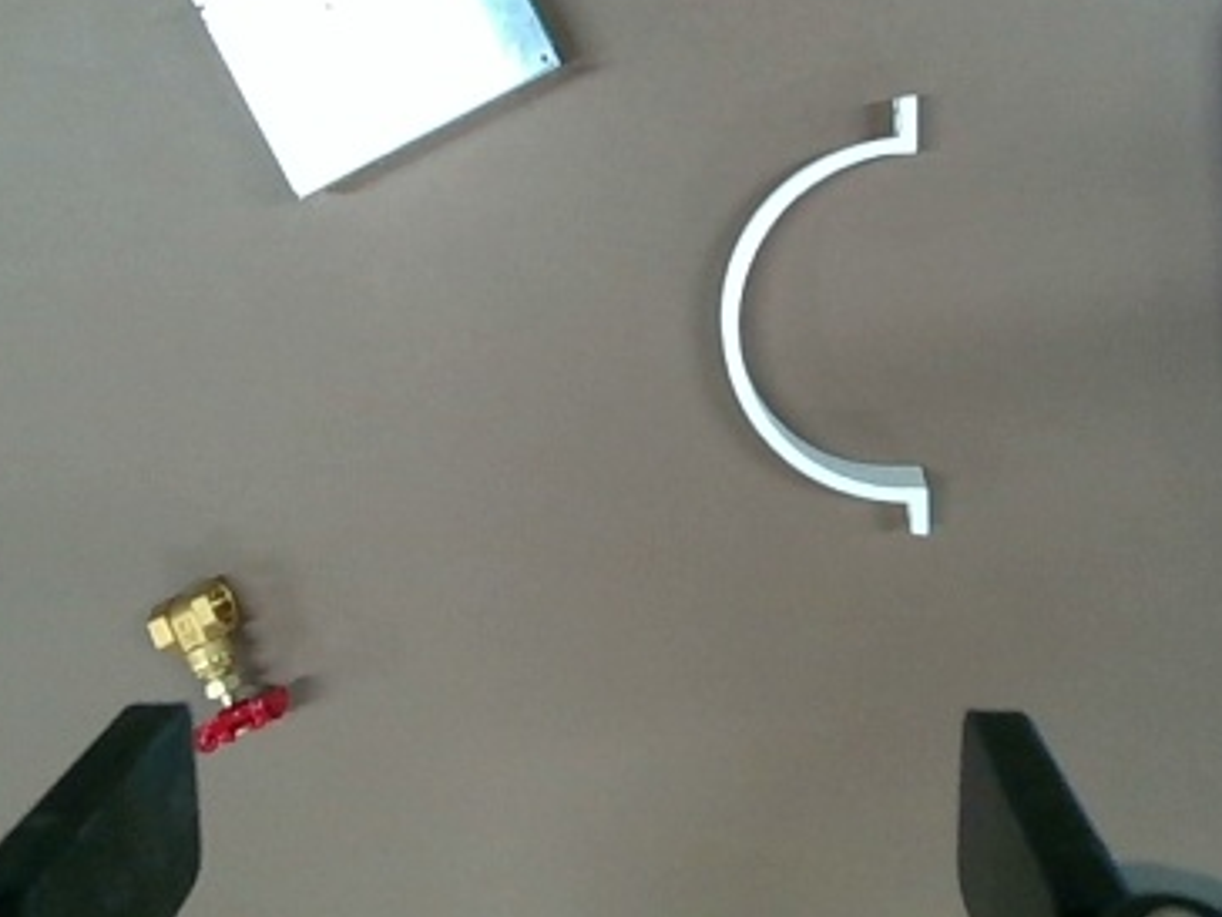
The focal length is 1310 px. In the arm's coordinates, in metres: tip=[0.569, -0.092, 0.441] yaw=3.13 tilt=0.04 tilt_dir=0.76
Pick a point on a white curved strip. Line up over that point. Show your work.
White curved strip: at (898, 485)
Spot straight below the gripper: (663, 313)
Offset right in the picture ≈ 0.106 m
Offset up in the picture ≈ -0.078 m
Picture right, in the arm's axes = (cos(yaw), sin(yaw)) = (cos(3.13), sin(3.13)) = (-1.000, 0.012)
Picture up, in the arm's axes = (-sin(yaw), cos(yaw)) = (-0.012, -1.000)
Move = offset right × picture right + offset up × picture up = 0.106 × (-1.000, 0.012) + (-0.078) × (-0.012, -1.000) = (-0.105, 0.079) m
New position = tip + move = (0.569, -0.092) + (-0.105, 0.079) = (0.464, -0.013) m
Distance to move = √((-0.105)² + 0.079²) = 0.131 m
Already lined up (within 0.02 m)? 0.131 ≥ 0.02, so no
